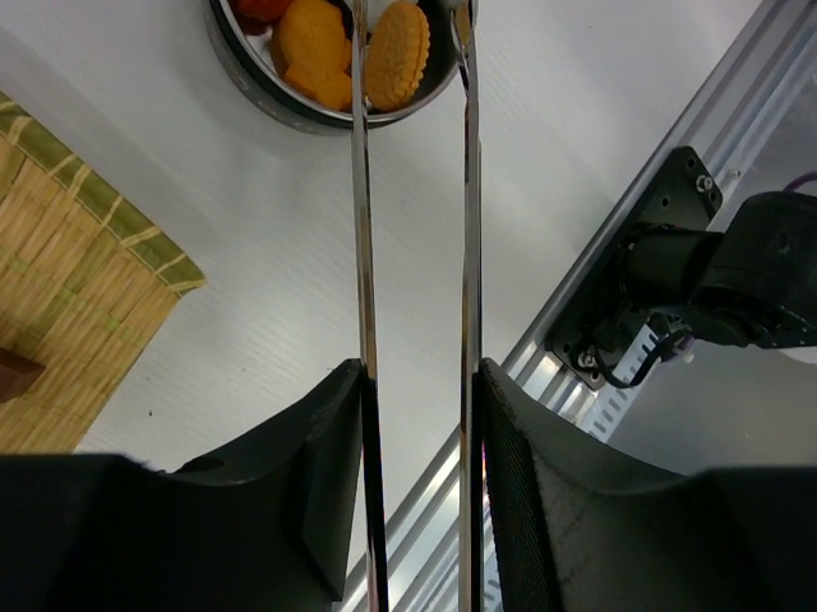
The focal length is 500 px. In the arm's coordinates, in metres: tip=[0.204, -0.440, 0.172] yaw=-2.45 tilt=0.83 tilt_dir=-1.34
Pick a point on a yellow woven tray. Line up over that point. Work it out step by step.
Yellow woven tray: pixel (92, 277)
Where the gripper would land: (303, 303)
Offset right in the picture ≈ -0.100 m
Offset up in the picture ≈ 0.022 m
Picture right, in the arm's axes = (cos(yaw), sin(yaw)) = (cos(-2.45), sin(-2.45)) = (-0.770, -0.638)
Picture up, in the arm's axes = (-sin(yaw), cos(yaw)) = (0.638, -0.770)
Move = offset right × picture right + offset up × picture up = -0.100 × (-0.770, -0.638) + 0.022 × (0.638, -0.770) = (0.091, 0.047) m
Goal = tip + move = (0.204, -0.440) + (0.091, 0.047) = (0.295, -0.393) m
Distance to move = √(0.091² + 0.047²) = 0.102 m
Lined up already (within 0.02 m)? 0.102 ≥ 0.02, so no
